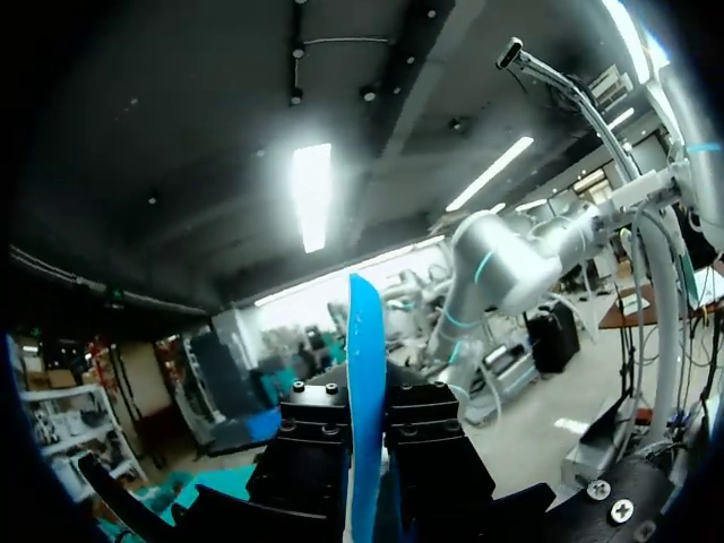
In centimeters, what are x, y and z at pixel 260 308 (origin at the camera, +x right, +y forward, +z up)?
(-235.9, 488.9, -67.2)

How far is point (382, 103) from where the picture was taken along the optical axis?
6.710 ft

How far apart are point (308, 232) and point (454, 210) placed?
348.6cm

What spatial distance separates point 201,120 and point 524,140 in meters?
4.017

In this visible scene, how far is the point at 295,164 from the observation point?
1.796 meters

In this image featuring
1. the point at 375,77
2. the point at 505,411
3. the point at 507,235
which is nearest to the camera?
the point at 507,235

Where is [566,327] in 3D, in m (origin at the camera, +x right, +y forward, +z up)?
(1.650, 1.453, -0.413)

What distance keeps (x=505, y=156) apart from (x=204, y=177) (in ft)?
13.633

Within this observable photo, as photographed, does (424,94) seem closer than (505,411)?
No

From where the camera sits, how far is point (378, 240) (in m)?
5.019

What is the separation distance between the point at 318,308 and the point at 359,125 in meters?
3.715

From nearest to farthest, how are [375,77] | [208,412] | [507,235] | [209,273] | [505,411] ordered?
[507,235] < [505,411] < [375,77] < [208,412] < [209,273]

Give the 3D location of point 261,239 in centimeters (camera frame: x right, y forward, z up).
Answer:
(-176.0, 367.8, 64.1)

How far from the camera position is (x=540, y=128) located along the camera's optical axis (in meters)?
3.057

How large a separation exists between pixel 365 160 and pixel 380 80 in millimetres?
1210

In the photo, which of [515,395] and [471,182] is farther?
[471,182]

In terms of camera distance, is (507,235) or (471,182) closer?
(507,235)

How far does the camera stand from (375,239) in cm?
503.4

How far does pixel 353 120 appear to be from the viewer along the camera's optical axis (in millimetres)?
2168

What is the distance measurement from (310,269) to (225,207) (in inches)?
98.32

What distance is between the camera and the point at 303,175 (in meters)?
1.963

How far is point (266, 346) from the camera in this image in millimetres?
4703

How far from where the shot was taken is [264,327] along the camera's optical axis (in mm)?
4798
